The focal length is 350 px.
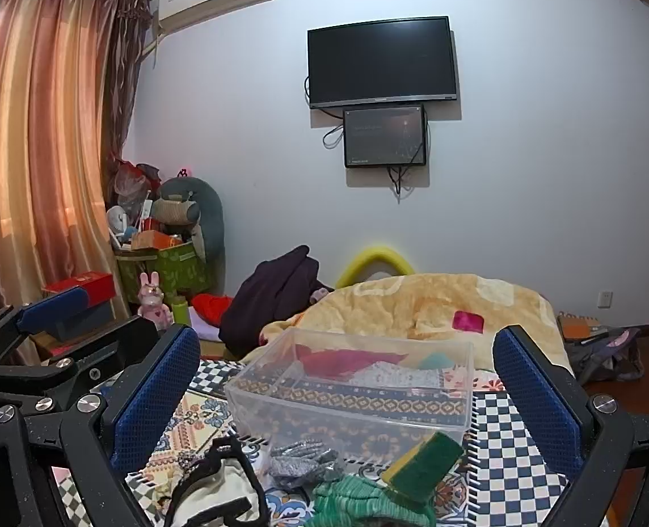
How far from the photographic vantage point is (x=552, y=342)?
0.737 m

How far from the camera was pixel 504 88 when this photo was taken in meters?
1.376

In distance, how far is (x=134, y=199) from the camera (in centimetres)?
191.3

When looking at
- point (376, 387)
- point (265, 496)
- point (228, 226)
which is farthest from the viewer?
point (228, 226)

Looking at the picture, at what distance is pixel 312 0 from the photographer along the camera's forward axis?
5.031 ft

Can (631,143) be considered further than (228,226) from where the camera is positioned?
No

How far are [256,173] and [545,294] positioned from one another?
1.700 meters

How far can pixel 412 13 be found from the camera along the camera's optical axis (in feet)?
4.609

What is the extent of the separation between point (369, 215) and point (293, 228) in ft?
1.401

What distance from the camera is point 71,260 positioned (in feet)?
5.124

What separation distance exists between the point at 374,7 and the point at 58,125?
1834 millimetres

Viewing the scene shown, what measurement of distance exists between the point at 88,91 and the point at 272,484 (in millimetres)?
2233

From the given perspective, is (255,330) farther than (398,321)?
Yes

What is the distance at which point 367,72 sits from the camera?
1.498 meters

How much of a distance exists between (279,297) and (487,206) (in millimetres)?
1103

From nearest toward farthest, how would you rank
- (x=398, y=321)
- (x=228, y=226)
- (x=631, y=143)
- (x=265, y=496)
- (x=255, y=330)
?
(x=265, y=496)
(x=398, y=321)
(x=255, y=330)
(x=631, y=143)
(x=228, y=226)

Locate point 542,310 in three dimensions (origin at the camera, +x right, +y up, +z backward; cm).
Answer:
(60.6, -14.4, -84.5)

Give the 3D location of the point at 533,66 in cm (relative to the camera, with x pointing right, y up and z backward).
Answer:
(102.2, 95.0, -129.2)

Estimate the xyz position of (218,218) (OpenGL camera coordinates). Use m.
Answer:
(-0.600, 0.246, -1.916)

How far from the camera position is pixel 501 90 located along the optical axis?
138.3 centimetres

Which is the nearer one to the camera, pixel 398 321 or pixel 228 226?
pixel 398 321

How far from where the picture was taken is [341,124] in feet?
5.497

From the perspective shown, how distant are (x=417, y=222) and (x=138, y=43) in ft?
7.154
